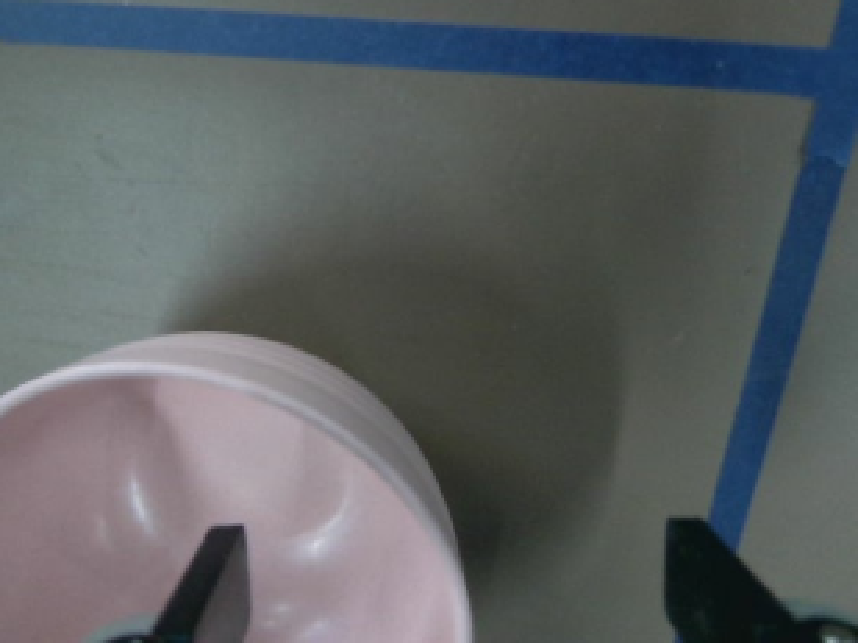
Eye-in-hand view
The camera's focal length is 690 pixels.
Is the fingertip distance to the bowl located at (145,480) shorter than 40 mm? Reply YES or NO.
NO.
